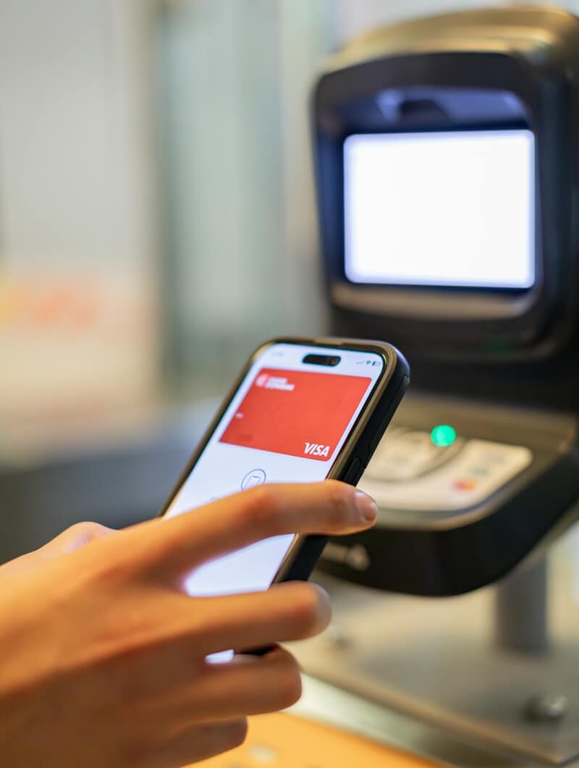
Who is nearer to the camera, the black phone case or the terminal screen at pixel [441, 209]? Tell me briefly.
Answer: The black phone case, it seems.
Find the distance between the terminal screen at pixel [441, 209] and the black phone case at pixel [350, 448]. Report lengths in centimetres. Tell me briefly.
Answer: It's about 22.4 centimetres.
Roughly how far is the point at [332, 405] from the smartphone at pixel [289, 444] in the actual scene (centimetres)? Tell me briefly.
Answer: Around 2.7 centimetres.
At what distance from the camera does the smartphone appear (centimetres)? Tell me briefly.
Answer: It's 64.8 centimetres away.
